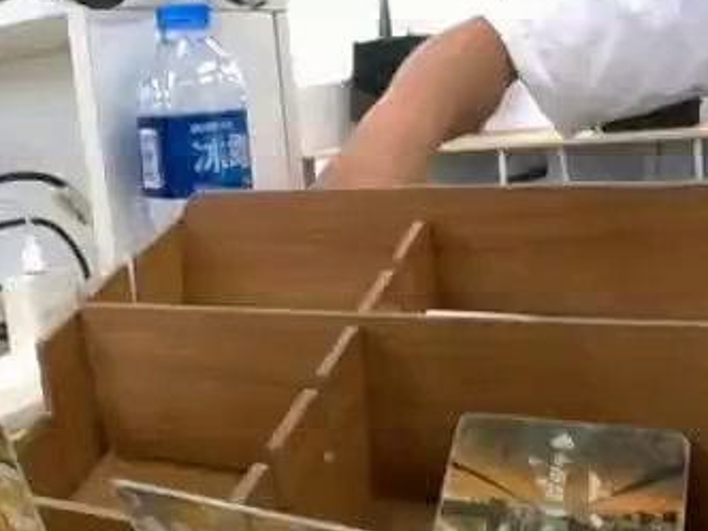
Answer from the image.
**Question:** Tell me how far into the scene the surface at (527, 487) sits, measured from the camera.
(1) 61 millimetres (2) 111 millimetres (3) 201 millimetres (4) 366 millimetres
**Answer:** 3

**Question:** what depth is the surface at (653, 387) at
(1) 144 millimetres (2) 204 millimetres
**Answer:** 2

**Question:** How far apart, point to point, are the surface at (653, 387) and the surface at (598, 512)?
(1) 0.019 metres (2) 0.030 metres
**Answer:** 2

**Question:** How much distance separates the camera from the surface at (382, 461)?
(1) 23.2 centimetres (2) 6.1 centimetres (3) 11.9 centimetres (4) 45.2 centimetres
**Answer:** 1

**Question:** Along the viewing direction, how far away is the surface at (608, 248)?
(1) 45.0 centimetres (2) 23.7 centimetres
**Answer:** 2

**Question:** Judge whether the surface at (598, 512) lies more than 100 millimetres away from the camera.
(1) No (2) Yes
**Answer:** 2

